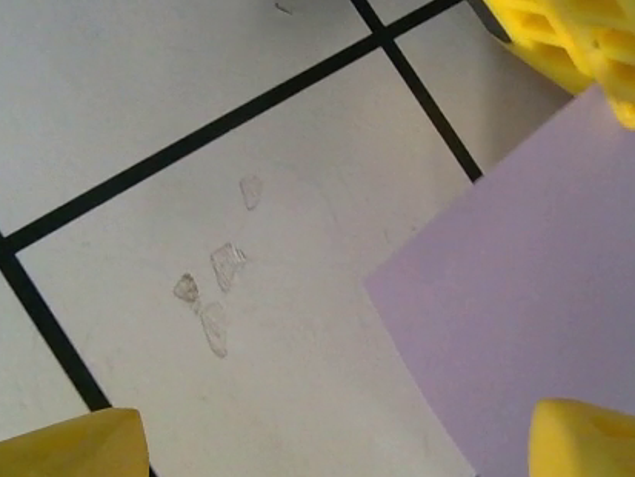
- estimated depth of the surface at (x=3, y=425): 5 in
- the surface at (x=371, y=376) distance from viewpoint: 5 in
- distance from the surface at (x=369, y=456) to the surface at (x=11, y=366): 3 in
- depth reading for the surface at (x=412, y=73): 6 in
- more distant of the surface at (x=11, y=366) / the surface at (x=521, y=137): the surface at (x=521, y=137)
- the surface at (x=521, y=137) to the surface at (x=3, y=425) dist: 5 in
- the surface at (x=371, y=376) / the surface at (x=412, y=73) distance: 3 in
